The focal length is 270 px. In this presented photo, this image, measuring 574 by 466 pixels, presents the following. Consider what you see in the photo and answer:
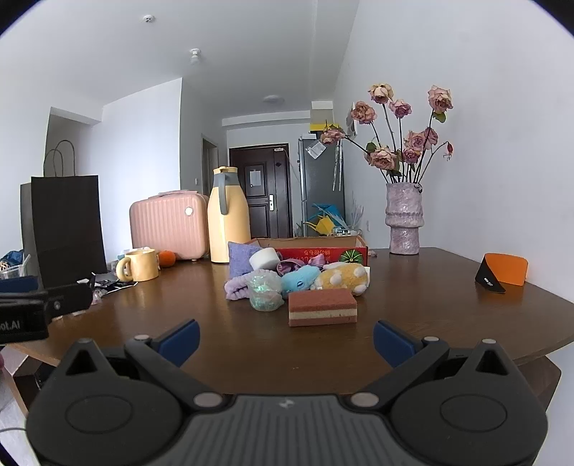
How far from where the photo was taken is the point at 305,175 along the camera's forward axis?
337.1cm

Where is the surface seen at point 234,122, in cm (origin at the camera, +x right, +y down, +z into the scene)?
(-101.1, -257.6, 456.4)

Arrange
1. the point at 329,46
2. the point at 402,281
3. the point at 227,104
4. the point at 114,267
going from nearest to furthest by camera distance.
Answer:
the point at 402,281 < the point at 114,267 < the point at 329,46 < the point at 227,104

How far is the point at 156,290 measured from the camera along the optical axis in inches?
22.86

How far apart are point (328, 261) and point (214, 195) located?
1.460 feet

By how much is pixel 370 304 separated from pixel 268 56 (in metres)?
3.13

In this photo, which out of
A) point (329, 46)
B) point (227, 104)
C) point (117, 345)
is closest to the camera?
point (117, 345)

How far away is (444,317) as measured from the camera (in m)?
0.36

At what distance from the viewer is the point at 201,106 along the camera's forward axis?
340.9 cm

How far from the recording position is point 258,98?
3.72m

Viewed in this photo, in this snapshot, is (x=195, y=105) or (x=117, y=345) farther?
(x=195, y=105)

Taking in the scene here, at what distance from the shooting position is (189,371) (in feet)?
0.88

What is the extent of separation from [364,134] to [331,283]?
6.695 feet

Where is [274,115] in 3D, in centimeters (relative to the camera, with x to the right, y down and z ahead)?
(-25.3, -263.7, 446.8)

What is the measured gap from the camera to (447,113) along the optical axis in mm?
733

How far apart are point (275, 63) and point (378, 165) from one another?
2860 millimetres

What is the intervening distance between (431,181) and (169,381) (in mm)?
1171

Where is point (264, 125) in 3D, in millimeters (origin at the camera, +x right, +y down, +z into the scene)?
(-452, -2599, 4804)

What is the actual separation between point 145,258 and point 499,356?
753 millimetres

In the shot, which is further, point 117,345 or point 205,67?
point 205,67

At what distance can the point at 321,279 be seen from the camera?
0.47m

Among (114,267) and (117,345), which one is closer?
(117,345)

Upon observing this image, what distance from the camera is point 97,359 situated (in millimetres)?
67
